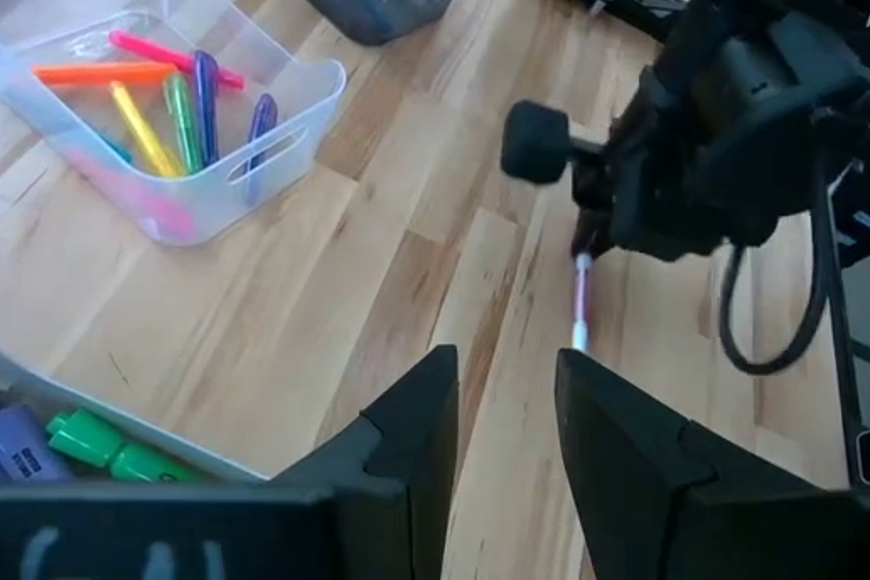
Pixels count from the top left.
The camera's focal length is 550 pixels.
1. Do you know how far the fingertips are from the marker at pixel <162, 161>? Roughly is fine. Tell me briefly.
The straight-line distance between the gripper tips and the marker at pixel <162, 161> is 312 millimetres.
